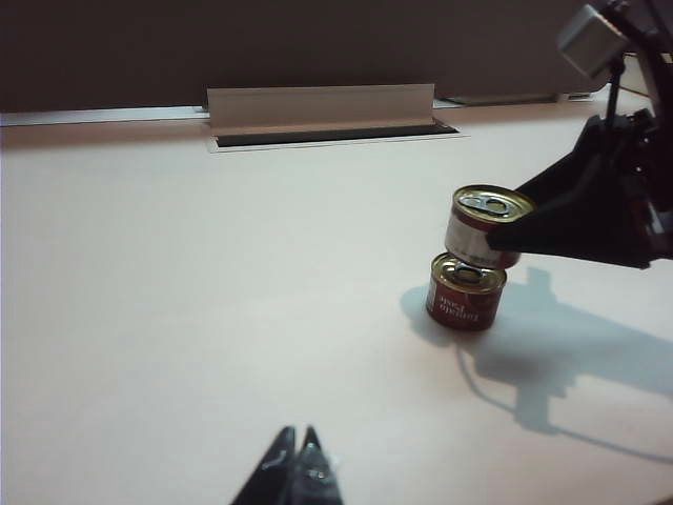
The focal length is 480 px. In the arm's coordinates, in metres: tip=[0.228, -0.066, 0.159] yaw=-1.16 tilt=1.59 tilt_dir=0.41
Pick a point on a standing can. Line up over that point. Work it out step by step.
Standing can: pixel (463, 299)
Spot straight below the gripper: below the image
Gap right in the image ≈ 0.093 m
Gap up in the image ≈ 0.213 m
Image right, in the arm's axes = (cos(yaw), sin(yaw)) = (cos(-1.16), sin(-1.16)) = (0.399, -0.917)
Image up, in the arm's axes = (-sin(yaw), cos(yaw)) = (0.917, 0.399)
Move = gap right × image right + gap up × image up = 0.093 × (0.399, -0.917) + 0.213 × (0.917, 0.399) = (0.232, 0.000) m
New position = tip + move = (0.228, -0.066) + (0.232, 0.000) = (0.460, -0.066) m
Length of the move = √(0.232² + 0.000²) = 0.232 m
Already lined up (within 0.02 m)? 0.232 ≥ 0.02, so no
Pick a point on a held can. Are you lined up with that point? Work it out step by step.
Held can: pixel (482, 225)
Spot straight below the gripper: below the image
Gap right in the image ≈ 0.097 m
Gap up in the image ≈ 0.213 m
Image right, in the arm's axes = (cos(yaw), sin(yaw)) = (cos(-1.16), sin(-1.16)) = (0.399, -0.917)
Image up, in the arm's axes = (-sin(yaw), cos(yaw)) = (0.917, 0.399)
Move = gap right × image right + gap up × image up = 0.097 × (0.399, -0.917) + 0.213 × (0.917, 0.399) = (0.234, -0.004) m
New position = tip + move = (0.228, -0.066) + (0.234, -0.004) = (0.462, -0.070) m
Length of the move = √(0.234² + (-0.004)²) = 0.234 m
Lined up (within 0.02 m)? 0.234 ≥ 0.02, so no
